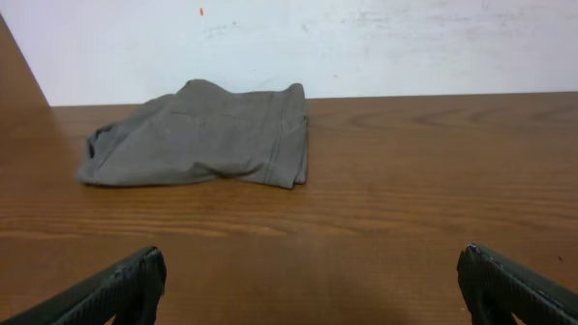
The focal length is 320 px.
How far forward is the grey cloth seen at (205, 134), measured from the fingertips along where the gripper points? 334 millimeters.
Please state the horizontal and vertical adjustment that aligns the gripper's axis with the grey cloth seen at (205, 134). Left by 149 millimeters, then down by 100 millimeters.
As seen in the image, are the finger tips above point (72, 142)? No.
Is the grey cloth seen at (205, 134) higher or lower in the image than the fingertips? Higher.
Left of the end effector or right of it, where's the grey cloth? Left.
